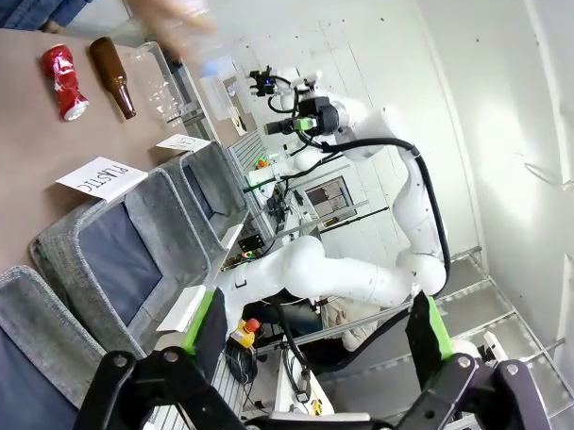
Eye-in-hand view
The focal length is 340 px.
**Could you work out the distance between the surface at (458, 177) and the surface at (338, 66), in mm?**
Estimated: 1423 mm.

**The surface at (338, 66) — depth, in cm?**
About 253.4 cm from the camera.

